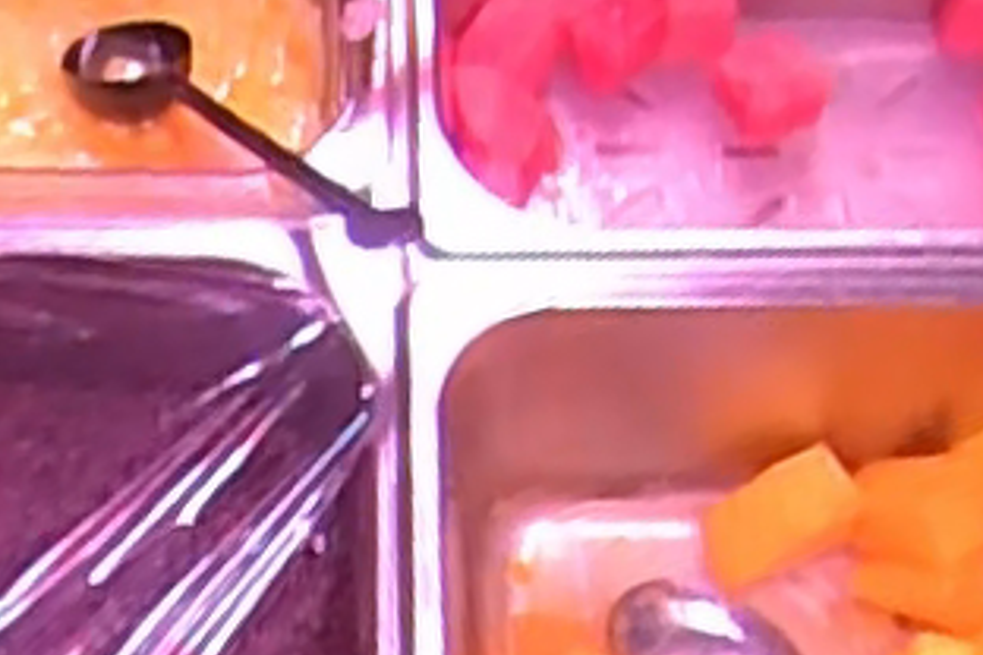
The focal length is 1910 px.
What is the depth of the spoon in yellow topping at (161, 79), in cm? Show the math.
Edge pixels: (66, 46), (420, 225)
True span ≈ 11.2 cm
Span in the image = √((420 - 66)² + (225 - 46)²) = 397 px
Depth = focal length · true span / span in the image = 1910 · 11.2 / 397 = 53.9 cm
